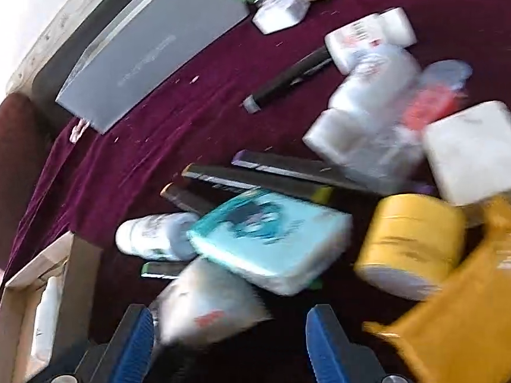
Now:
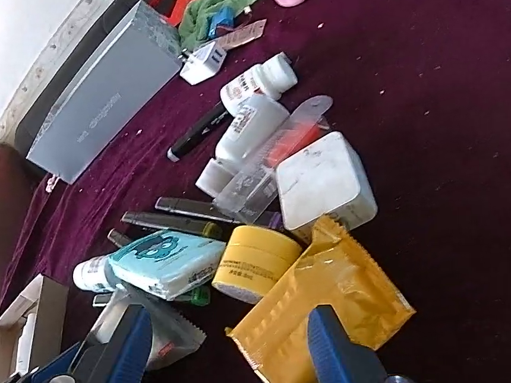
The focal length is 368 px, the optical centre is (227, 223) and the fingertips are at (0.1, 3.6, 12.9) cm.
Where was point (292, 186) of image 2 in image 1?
[450, 155]
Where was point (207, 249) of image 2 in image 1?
[329, 220]
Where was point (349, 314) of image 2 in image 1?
out of view
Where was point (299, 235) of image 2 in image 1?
[462, 214]
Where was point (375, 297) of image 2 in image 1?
out of view
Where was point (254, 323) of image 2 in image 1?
[427, 319]
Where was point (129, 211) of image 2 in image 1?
[191, 165]
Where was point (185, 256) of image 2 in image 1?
[304, 224]
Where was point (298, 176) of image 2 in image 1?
[456, 144]
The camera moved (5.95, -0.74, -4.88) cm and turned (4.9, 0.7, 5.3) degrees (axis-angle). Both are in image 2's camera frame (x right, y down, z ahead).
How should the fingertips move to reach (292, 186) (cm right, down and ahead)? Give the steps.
Same point in image 1: (450, 155)
Lens distortion: too large to triangulate
Depth by eye: about 19.0 cm
Right of the camera = (x - centre x) * depth / focal length = (292 - 227) * 19.0 / 368 = 3.4 cm
Down from the camera = (y - centre y) * depth / focal length = (186 - 223) * 19.0 / 368 = -1.9 cm
From the fingertips = (right, down, depth) - fingertips = (3.4, -1.9, 19.0) - (0.1, 3.6, 12.9) = (3.3, -5.5, 6.1) cm
Is that point where the fingertips would close? no
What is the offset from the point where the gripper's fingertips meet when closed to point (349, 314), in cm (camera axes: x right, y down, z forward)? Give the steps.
Same point in image 1: out of view, so can't triangulate
Depth by eye: about 13.3 cm
Right of the camera: about 4.7 cm
Down from the camera: about 3.5 cm
From the fingertips = (right, down, depth) - fingertips = (4.7, 3.5, 13.3) - (0.1, 3.6, 12.9) = (4.6, -0.1, 0.4) cm
Is that point where the fingertips would close? maybe
